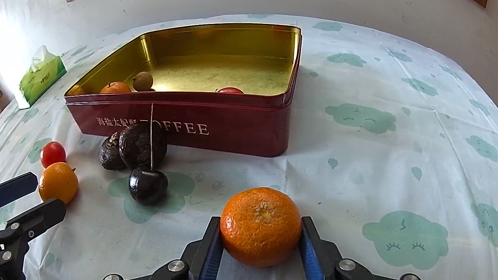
Prompt: From the viewpoint of someone facing the lens, which side is the orange fruit at (260,224) on when compared to the dark cherry at (148,184), right or left?
Response: Left

Prompt: Would it be wrong to deny that the dark cherry at (148,184) is to the left of the orange fruit at (260,224), from the camera's perspective?
Response: Yes

